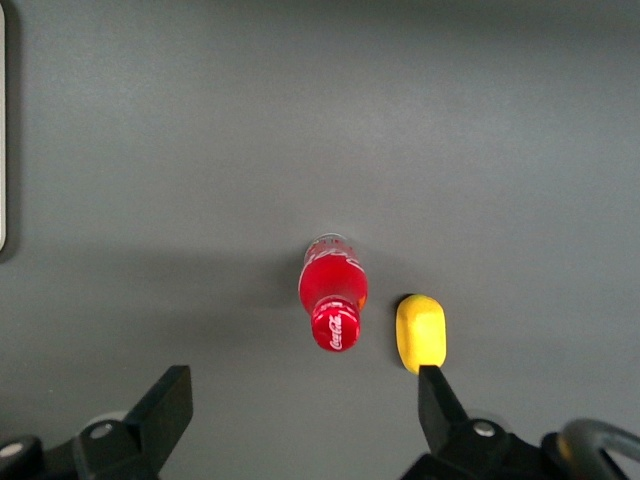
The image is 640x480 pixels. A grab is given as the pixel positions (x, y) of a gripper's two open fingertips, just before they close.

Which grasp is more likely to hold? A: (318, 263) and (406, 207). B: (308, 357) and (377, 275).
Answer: B

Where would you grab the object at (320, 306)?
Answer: [[294, 302], [373, 294]]

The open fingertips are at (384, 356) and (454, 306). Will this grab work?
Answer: Yes

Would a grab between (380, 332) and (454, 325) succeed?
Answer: Yes

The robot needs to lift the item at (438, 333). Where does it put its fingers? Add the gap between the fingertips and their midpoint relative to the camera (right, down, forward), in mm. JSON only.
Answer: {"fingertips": [[386, 330], [448, 327]], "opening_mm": 63, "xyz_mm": [93, 88, 384]}

